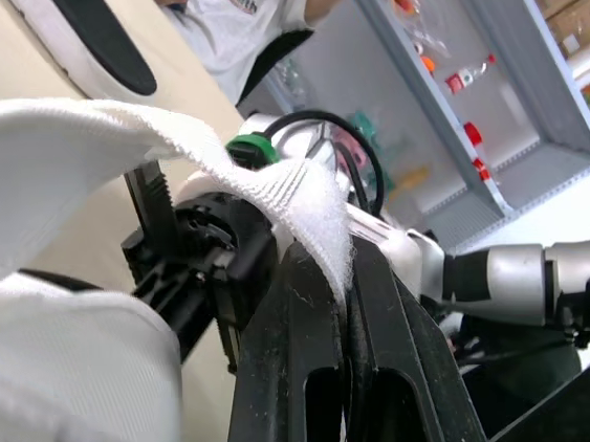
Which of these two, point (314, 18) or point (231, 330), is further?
point (314, 18)

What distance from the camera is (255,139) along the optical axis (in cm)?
19.9

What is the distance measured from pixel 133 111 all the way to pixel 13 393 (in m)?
0.05

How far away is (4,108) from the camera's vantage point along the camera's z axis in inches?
2.37

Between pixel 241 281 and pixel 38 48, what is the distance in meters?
0.24

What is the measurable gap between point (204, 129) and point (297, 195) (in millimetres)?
22

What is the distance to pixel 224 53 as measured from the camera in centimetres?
99.3

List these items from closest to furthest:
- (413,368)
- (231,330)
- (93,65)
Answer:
1. (413,368)
2. (231,330)
3. (93,65)

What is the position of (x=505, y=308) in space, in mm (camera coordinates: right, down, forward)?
(164, 68, 323)

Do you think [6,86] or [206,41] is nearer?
[6,86]

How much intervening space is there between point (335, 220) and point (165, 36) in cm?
45.9

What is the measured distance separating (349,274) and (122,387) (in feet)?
0.18

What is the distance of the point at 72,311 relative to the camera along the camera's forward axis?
0.09 m

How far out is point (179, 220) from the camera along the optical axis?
0.16 meters

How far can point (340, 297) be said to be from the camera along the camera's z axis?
0.07 metres

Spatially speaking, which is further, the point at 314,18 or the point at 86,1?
the point at 314,18

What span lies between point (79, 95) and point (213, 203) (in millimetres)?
182

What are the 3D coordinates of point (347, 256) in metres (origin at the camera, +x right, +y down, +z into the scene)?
(0.009, 0.006, 0.075)

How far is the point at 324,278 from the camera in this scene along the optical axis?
7.2 centimetres

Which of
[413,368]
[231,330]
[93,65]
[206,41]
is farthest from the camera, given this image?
[206,41]

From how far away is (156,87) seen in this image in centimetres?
33.0

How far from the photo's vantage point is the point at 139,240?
16.2 centimetres

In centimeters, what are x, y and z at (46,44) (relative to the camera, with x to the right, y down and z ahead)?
(-17.0, -12.1, 27.4)
